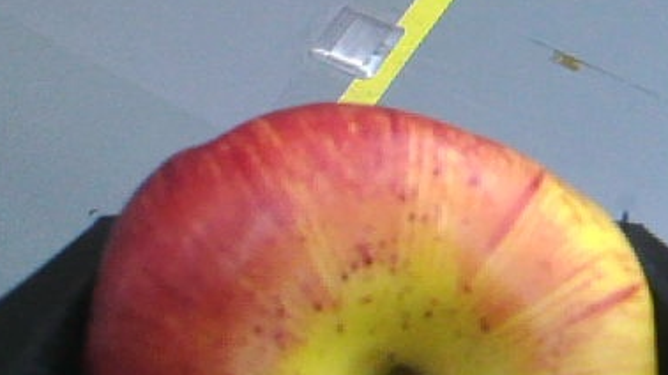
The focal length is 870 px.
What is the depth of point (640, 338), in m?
0.096
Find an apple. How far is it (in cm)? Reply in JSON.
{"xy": [359, 313], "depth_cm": 9.2}
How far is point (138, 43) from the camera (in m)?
1.477
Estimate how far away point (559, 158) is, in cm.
124.8
